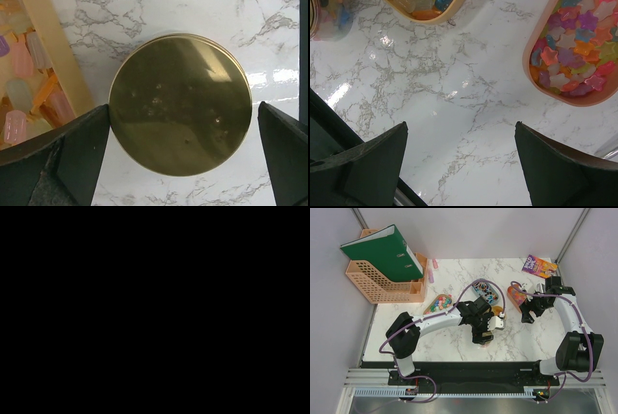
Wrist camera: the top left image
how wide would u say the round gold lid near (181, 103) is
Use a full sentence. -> Measured across, the round gold lid near (181, 103) comes to 77 millimeters.
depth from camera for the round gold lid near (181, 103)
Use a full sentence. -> The round gold lid near (181, 103) sits 137 millimeters from the camera.
